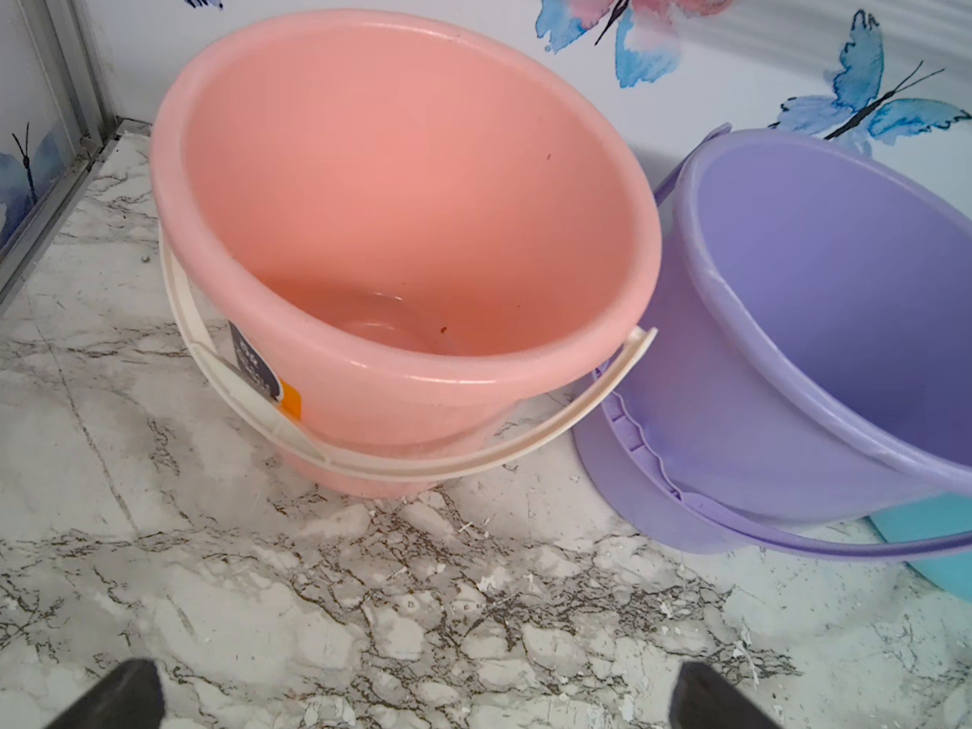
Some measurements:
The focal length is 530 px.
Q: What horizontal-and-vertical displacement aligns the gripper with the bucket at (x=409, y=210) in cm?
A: right: 0.1 centimeters and up: 3.0 centimeters
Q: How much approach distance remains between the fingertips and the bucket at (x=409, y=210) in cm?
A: around 28.2 centimeters
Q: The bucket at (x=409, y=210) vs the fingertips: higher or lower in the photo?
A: higher
